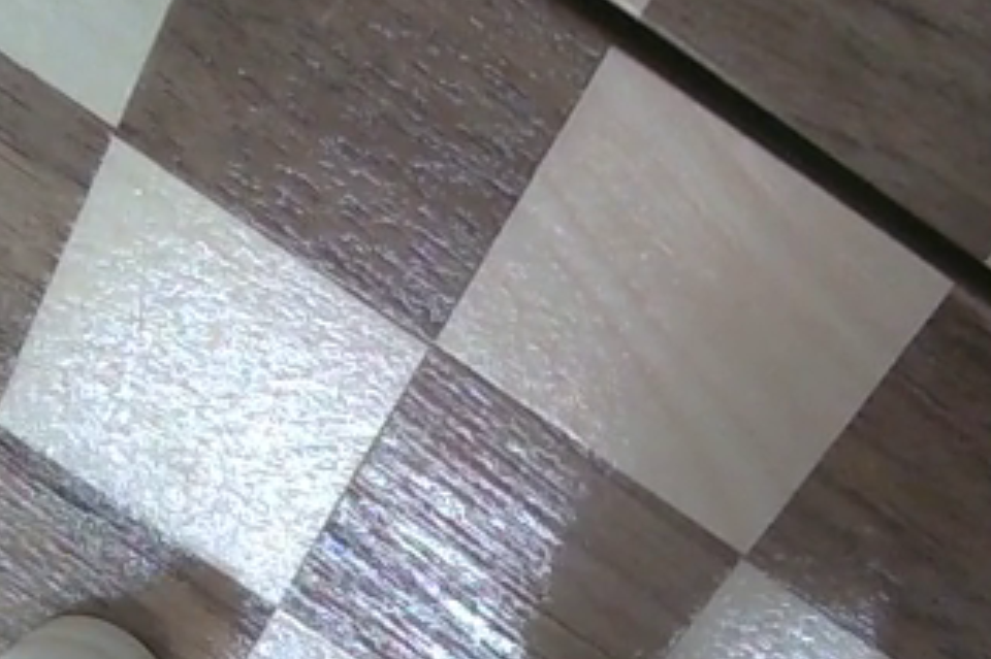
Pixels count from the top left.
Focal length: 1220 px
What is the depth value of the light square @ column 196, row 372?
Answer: Approx. 10.2 centimetres
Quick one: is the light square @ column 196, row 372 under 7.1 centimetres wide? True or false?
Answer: True
